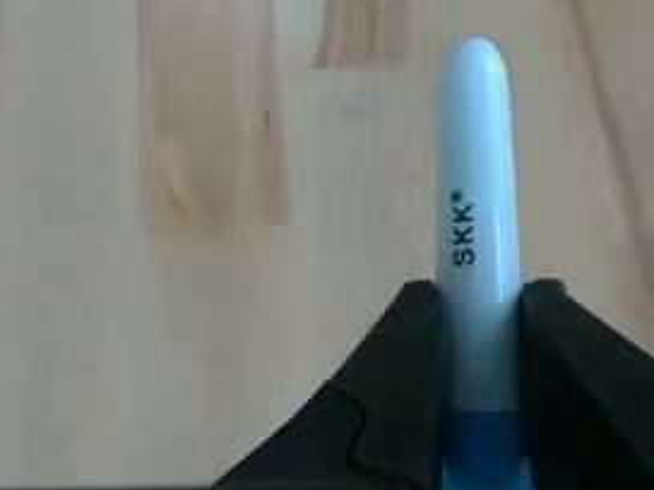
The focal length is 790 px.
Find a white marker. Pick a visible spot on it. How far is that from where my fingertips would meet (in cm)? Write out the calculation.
Where the fingertips would meet: at (496, 329), depth ≈ 10.9 cm
White marker: at (479, 212), depth ≈ 10.2 cm
Ahead = object depth - fingertip depth = 10.2 - 10.9 = -0.7 cm
Right of the fingertips ≈ -0.3 cm
Down from the fingertips ≈ -1.6 cm
Straight-line distance = √(ahead² + right² + down²) = √((-0.7)² + (-0.3)² + (-1.6)²) = 1.8 cm
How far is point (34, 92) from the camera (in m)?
0.236
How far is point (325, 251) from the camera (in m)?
0.225
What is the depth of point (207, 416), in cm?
20.7
